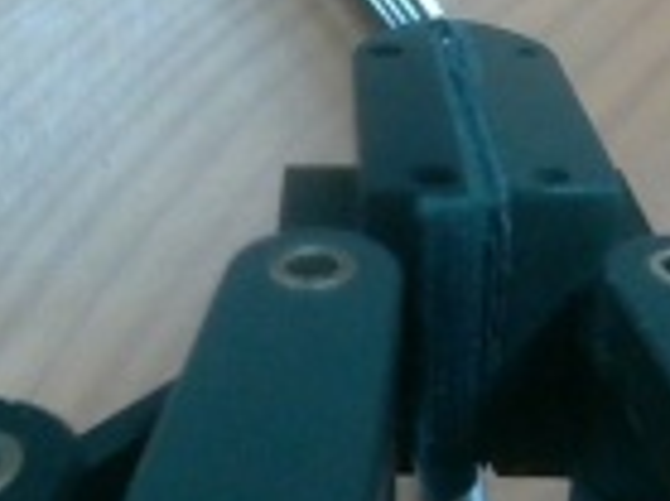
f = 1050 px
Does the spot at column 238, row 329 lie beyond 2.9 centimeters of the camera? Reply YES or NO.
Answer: YES
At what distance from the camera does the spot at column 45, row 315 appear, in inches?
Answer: 5.1
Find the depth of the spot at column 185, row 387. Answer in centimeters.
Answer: 6.7
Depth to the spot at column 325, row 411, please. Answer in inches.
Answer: 2.6
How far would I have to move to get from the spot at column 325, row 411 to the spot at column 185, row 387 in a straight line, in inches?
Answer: 0.4
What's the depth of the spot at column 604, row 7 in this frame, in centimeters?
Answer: 15.7
